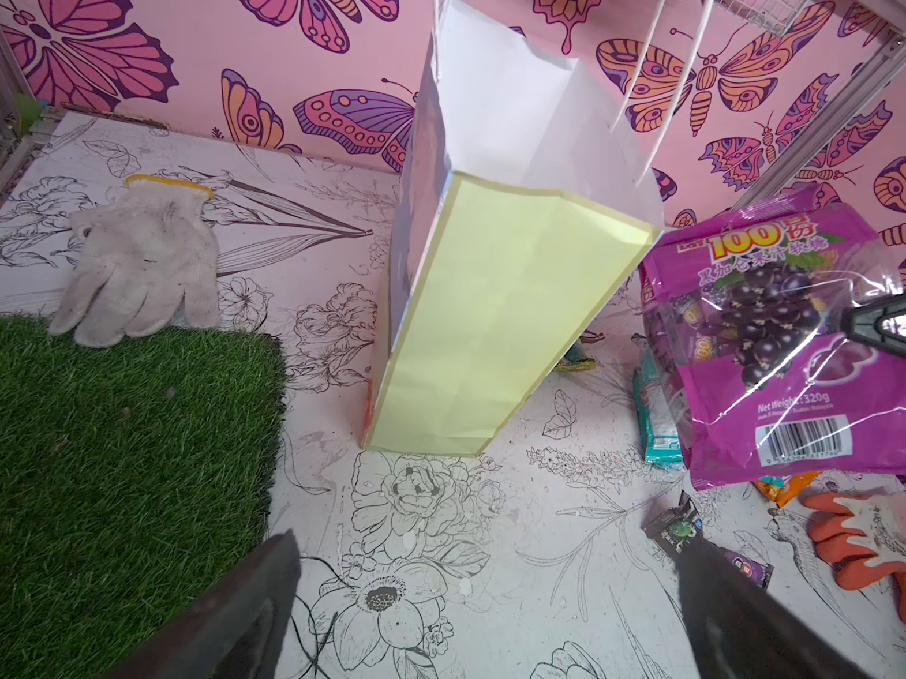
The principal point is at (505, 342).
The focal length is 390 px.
In cm, what is the displacement from the camera's optical center to the purple grape pouch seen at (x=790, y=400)? Use the axes x right, y down, z forward.

(18.7, 3.5, 23.6)

